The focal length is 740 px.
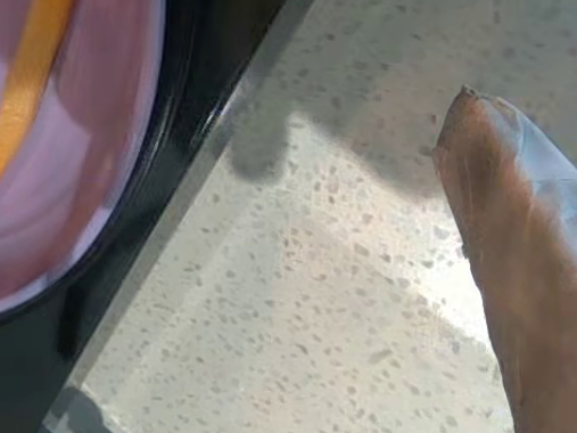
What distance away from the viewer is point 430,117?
0.204 m

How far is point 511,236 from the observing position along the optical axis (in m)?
0.111

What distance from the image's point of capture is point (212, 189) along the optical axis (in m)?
0.236

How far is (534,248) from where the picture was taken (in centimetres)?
10.6

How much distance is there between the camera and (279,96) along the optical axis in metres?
0.215

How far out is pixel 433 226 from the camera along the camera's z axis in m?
0.218

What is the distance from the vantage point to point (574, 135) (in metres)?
0.195

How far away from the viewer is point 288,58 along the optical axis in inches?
8.25
